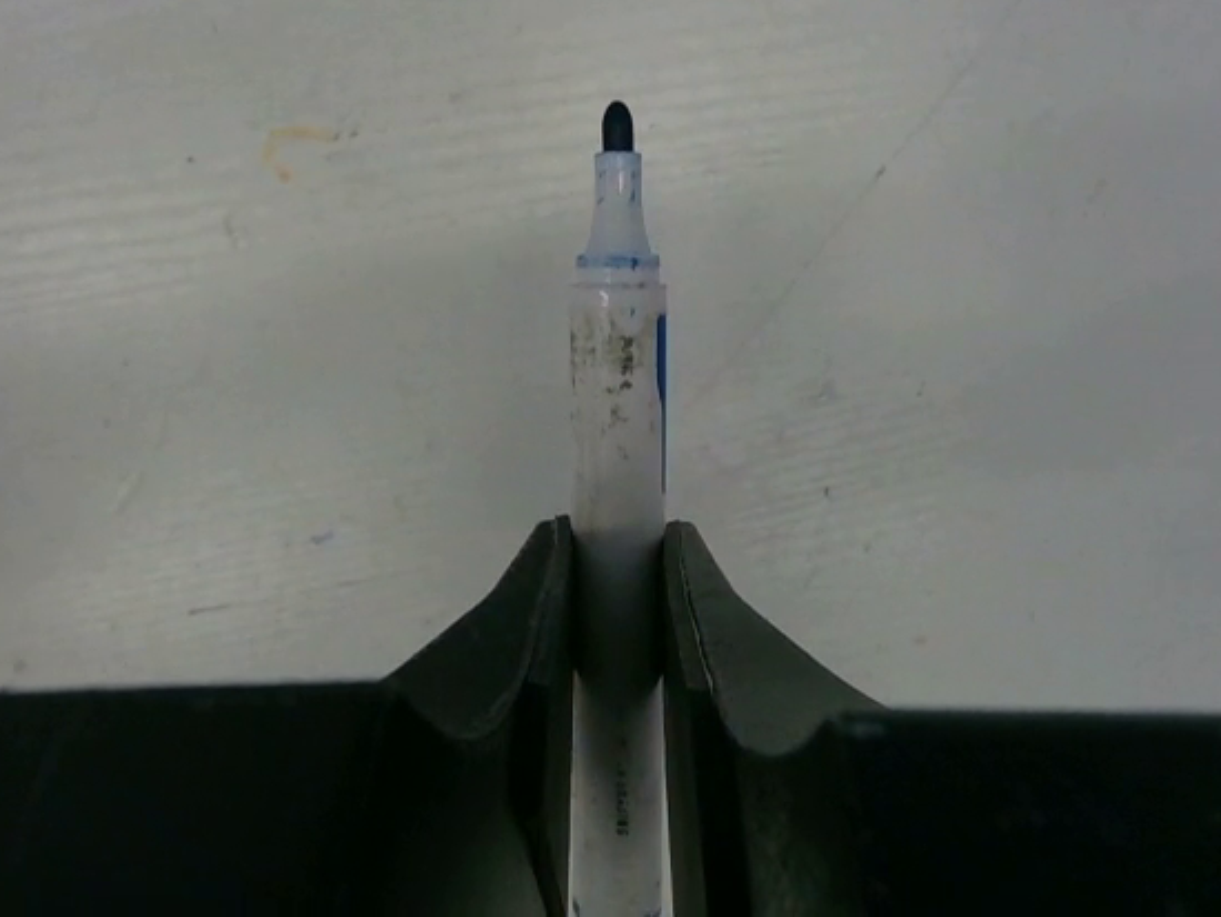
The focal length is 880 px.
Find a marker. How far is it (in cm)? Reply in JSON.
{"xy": [620, 296], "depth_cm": 12.6}
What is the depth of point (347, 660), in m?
0.21
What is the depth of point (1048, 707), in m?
0.21
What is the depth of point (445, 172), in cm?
18.5
